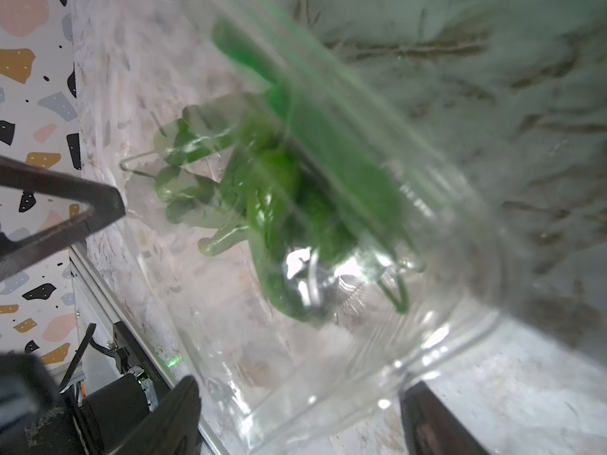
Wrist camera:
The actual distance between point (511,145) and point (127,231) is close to 359 mm.
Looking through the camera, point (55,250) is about 139 mm away.
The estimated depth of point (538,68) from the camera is 95 mm.
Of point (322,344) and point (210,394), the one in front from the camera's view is point (322,344).
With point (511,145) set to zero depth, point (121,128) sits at 190 mm.
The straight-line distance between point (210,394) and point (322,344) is 162 mm.
